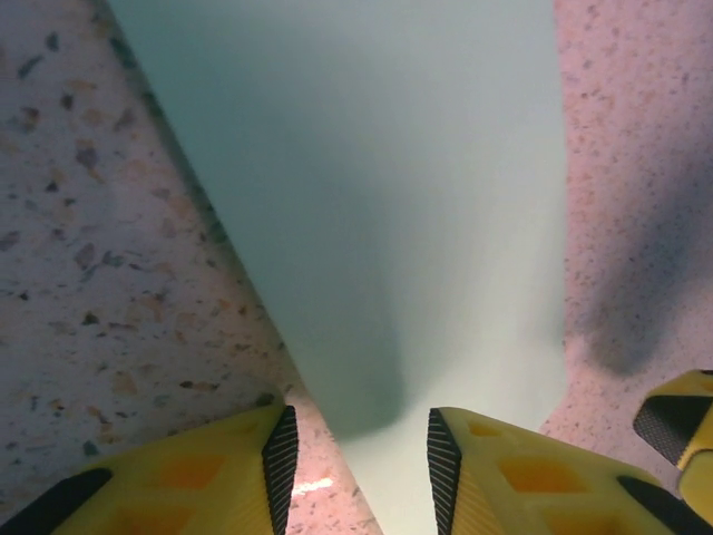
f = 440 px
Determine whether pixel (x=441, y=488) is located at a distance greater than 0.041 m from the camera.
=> Yes.
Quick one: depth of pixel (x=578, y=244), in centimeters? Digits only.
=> 14.6
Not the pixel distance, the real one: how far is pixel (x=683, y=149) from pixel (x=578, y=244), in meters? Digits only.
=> 0.076
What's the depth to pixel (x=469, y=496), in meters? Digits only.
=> 0.063
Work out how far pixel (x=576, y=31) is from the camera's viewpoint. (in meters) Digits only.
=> 0.113
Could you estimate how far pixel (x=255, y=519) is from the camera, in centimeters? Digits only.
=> 6.3
